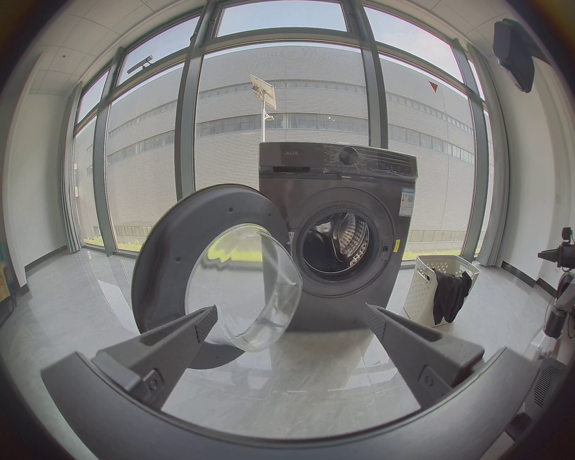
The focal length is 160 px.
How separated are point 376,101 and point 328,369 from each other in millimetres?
1594

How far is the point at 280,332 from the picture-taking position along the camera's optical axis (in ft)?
1.115

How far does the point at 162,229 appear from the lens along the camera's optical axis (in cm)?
18.9

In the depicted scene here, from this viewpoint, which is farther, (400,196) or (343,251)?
(343,251)

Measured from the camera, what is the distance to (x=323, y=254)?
0.622m

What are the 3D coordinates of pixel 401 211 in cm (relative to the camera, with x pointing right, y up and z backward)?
(42.6, 6.8, -50.4)

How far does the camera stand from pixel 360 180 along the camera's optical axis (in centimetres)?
47.8

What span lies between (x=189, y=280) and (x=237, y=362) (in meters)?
0.568

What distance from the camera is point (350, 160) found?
1.490ft

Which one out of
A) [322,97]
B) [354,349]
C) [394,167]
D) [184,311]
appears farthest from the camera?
[322,97]

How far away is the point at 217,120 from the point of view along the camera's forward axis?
3.315ft

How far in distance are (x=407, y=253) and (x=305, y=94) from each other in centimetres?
162.0

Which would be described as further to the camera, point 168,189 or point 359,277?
point 168,189

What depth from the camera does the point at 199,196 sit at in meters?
0.235

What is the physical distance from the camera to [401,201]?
49.3cm

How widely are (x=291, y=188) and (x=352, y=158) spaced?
224 millimetres

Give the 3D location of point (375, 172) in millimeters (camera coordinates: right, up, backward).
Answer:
(296, 193, -462)

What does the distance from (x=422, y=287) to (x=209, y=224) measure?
37.89 inches

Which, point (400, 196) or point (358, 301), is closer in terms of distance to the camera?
point (400, 196)

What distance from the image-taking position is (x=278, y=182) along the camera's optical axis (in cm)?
49.6

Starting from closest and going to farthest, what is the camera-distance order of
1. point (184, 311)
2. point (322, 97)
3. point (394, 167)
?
point (184, 311) < point (394, 167) < point (322, 97)

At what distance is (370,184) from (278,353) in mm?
777

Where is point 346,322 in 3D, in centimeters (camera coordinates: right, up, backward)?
(28.2, -44.8, -65.7)
